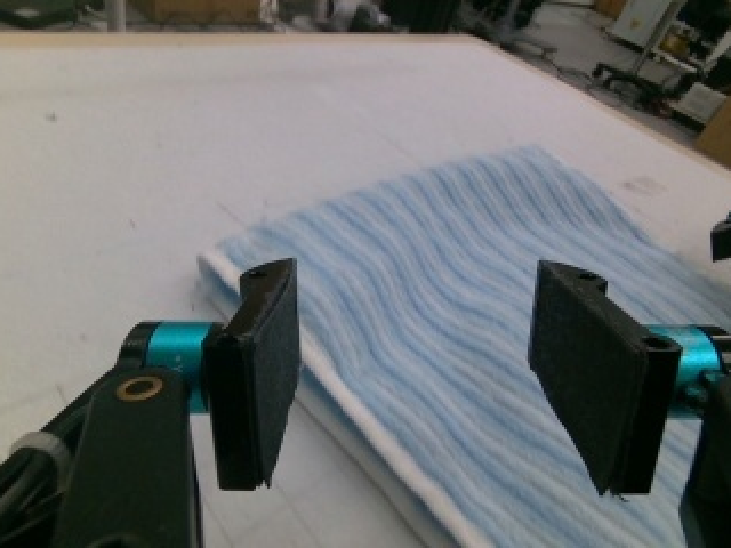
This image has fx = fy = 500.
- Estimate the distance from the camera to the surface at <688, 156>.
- The surface at <688, 156> sits about 50.4 cm away.
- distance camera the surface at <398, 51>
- Roughly 51.3 cm from the viewpoint.
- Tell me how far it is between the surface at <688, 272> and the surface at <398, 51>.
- About 35.4 cm, straight-line.
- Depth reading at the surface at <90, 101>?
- Depth: 29.0 cm.
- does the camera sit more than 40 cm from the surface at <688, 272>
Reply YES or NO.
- NO.
